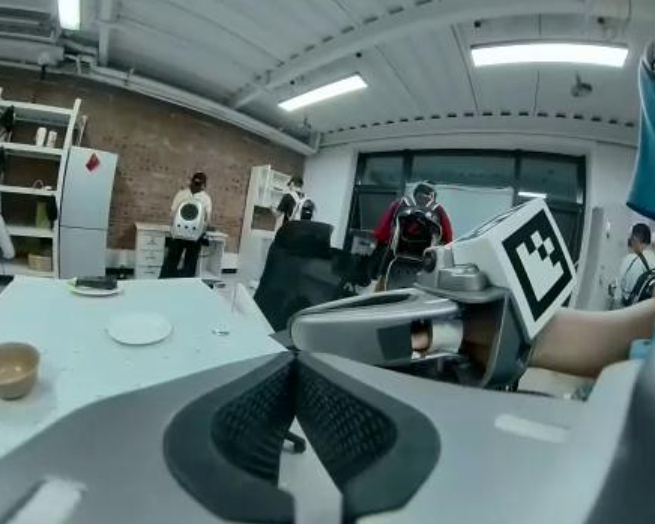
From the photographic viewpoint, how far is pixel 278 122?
3571mm

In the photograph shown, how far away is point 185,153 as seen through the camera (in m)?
2.630

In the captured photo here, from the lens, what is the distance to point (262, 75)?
2218 millimetres

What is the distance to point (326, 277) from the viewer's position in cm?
100.6

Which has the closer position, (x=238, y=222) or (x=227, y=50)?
(x=227, y=50)

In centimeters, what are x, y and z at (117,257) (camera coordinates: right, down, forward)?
(-265.5, -0.6, 217.5)

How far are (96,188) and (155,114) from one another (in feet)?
4.572

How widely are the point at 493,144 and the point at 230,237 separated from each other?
4.291m

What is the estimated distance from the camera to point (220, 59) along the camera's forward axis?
6.020ft

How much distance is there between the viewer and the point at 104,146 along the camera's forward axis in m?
1.772

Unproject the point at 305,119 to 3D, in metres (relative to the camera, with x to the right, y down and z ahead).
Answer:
(-0.269, -2.067, 2.906)

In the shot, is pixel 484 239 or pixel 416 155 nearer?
pixel 484 239

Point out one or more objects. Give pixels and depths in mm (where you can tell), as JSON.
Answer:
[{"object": "plate", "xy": [138, 328], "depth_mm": 421}, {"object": "bowl", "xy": [9, 368]}]

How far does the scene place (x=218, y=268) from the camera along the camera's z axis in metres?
2.974

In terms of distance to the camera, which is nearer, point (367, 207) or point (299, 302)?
point (299, 302)

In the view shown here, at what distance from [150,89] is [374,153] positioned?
12.068 feet

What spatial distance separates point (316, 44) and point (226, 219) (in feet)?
9.139

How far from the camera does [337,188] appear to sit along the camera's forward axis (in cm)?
401.7
